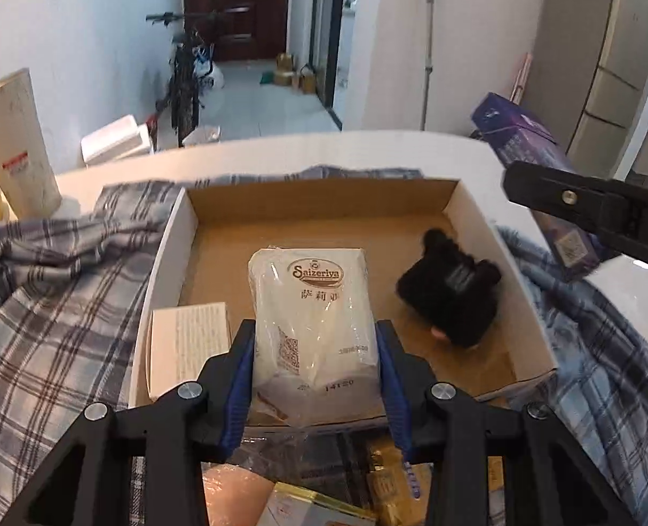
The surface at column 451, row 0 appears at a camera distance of 102.1 cm.
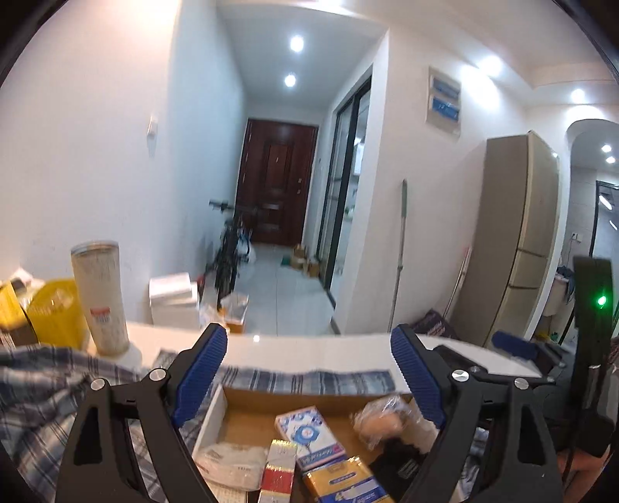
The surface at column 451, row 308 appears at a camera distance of 166.9 cm.
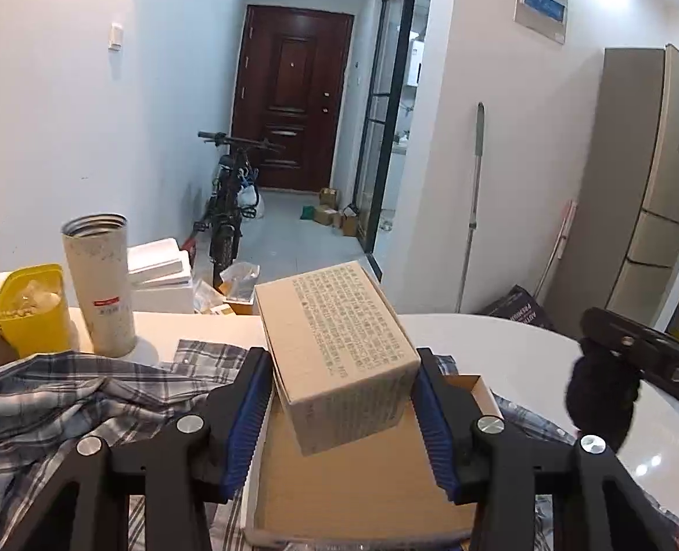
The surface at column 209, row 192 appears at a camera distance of 300.9 cm.
